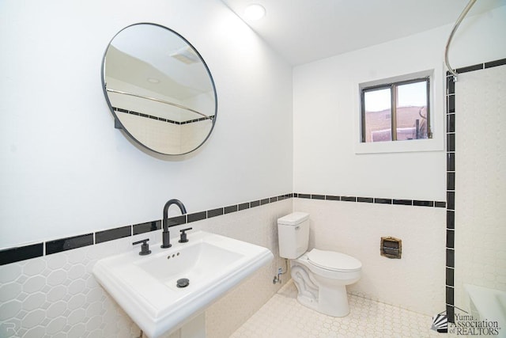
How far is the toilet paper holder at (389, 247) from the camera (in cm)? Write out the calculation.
Edge pixels: (391, 236), (391, 258)
Actual size ≈ 20.1 cm
Size in pixels = 258 − 236 = 22 px
Focal length ≈ 220 px
Distance from the camera = focal length × actual size ÷ size in pixels = 220 × 20.1 ÷ 22 = 201.0 cm
